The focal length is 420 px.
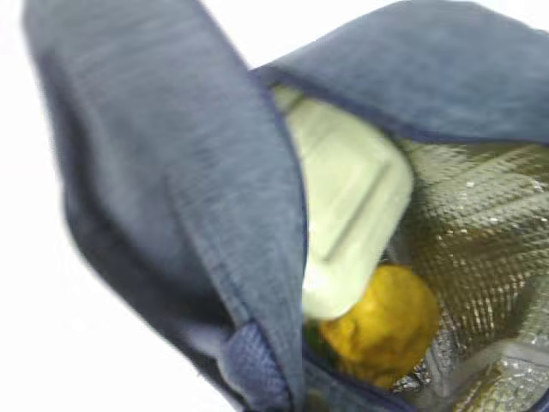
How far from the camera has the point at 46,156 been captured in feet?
1.08

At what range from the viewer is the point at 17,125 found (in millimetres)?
332

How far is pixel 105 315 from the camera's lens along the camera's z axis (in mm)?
320

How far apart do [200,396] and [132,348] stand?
63mm

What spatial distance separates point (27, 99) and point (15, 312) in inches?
6.43

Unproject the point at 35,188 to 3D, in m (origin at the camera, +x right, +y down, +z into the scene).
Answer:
(-0.187, -0.005, 0.328)

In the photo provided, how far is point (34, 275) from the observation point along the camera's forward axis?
0.32m

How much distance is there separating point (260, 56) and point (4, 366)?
31.2 centimetres

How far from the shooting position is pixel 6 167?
329 millimetres

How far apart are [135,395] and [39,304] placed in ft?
0.33

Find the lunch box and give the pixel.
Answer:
(352,207)

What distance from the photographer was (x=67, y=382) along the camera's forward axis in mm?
314

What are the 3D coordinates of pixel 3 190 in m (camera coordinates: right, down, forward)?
(-0.211, -0.003, 0.328)

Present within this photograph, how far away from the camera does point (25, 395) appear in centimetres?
31.1

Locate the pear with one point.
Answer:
[382, 327]

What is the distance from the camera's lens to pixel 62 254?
32.4 cm
